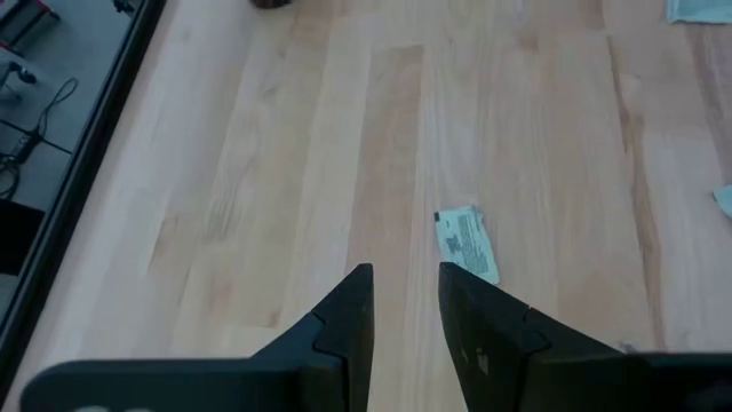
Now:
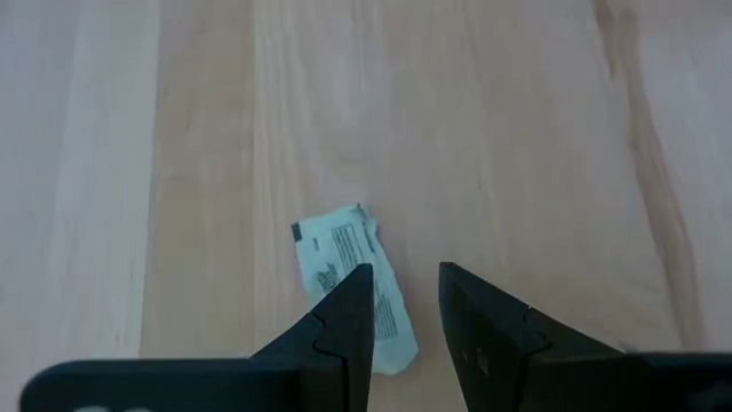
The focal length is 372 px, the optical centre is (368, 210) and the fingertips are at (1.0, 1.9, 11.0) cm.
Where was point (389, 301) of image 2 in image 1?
[485, 256]
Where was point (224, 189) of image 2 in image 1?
[397, 191]
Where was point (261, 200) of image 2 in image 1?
[418, 198]
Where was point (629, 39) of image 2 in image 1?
[638, 133]
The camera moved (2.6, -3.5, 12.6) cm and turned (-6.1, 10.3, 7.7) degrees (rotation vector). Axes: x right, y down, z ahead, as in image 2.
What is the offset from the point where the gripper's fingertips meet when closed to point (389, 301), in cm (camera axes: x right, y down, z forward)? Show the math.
In image 1: (485, 256)
Lens distortion: small
With the camera's turn undone = (485, 256) rotated by (6.1, -10.3, -7.7) degrees = (417, 204)
Disparity in y = 204 - 301 = -97 px
Pixels from centre = 204 - 210 = -6 px
Depth = (focal length * move down - pixels from centre * move ahead) / disparity = (372 * (-3.5) - (-6) * 12.6) / (-97) = (-1302 - (-75.6)) / (-97) = -1226.4 / (-97) = 12.6 cm
Right of the camera = (x - centre x) * depth / focal length = (389 - 368) * 12.6 / 372 = 0.7 cm
Down from the camera = (y - centre y) * depth / focal length = (301 - 210) * 12.6 / 372 = 3.1 cm
From the fingertips = (right, down, depth) - fingertips = (0.7, 3.1, 12.6) - (1.0, 1.9, 11.0) = (-0.3, 1.2, 1.6) cm
Is that point where the fingertips would close? maybe
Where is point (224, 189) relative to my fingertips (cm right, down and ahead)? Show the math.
In image 1: (397, 191)
Lens distortion: small
With the camera's turn undone = (397, 191) rotated by (6.1, -10.3, -7.7) degrees = (324, 152)
Disparity in x = 324 - 224 = 100 px
Pixels from centre = 324 - 368 = -44 px
Depth = (focal length * move right - pixels from centre * move ahead) / disparity = (372 * 2.6 - (-44) * 12.6) / 100 = (967.2 - (-554.4)) / 100 = 1521.6 / 100 = 15.2 cm
Right of the camera = (x - centre x) * depth / focal length = (224 - 368) * 15.2 / 372 = -5.9 cm
Down from the camera = (y - centre y) * depth / focal length = (189 - 210) * 15.2 / 372 = -0.9 cm
From the fingertips = (right, down, depth) - fingertips = (-5.9, -0.9, 15.2) - (1.0, 1.9, 11.0) = (-6.9, -2.8, 4.2) cm
Is that point where the fingertips would close? no
